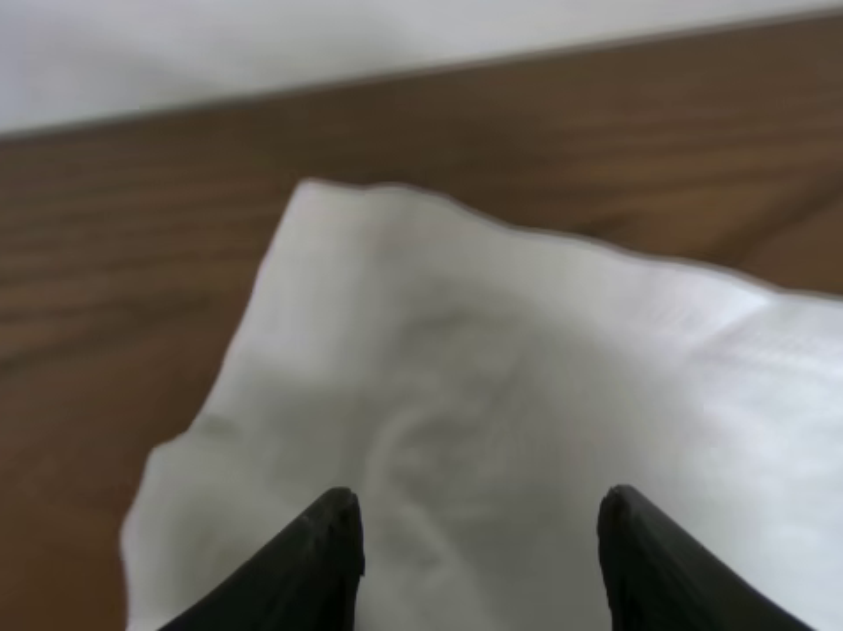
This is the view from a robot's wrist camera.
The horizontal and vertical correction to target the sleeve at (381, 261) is 2.5 cm left and 2.0 cm up.
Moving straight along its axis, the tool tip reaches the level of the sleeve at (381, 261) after 6.6 cm.
